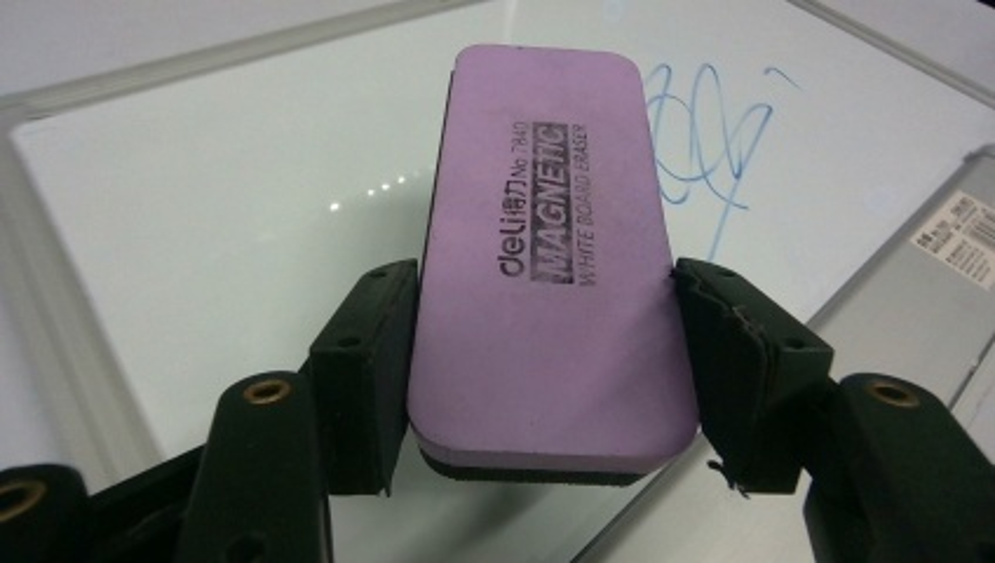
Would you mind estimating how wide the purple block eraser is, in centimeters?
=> 4.7
